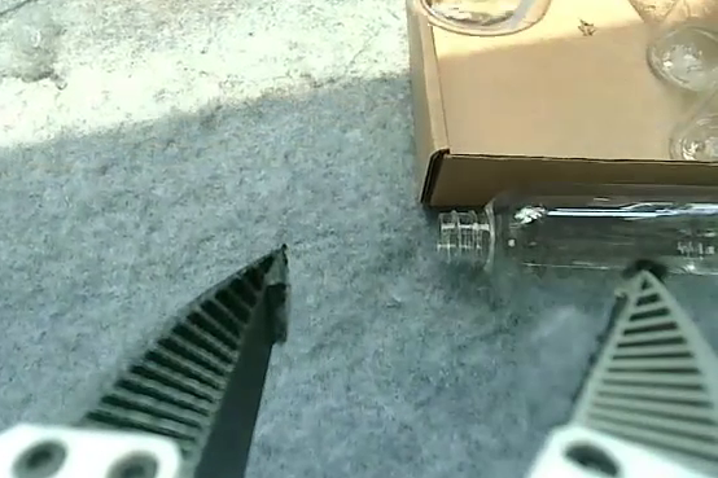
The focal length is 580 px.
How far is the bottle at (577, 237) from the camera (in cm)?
20.0
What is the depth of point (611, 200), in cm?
20.3
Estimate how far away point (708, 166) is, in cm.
19.5
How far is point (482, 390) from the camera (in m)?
0.203
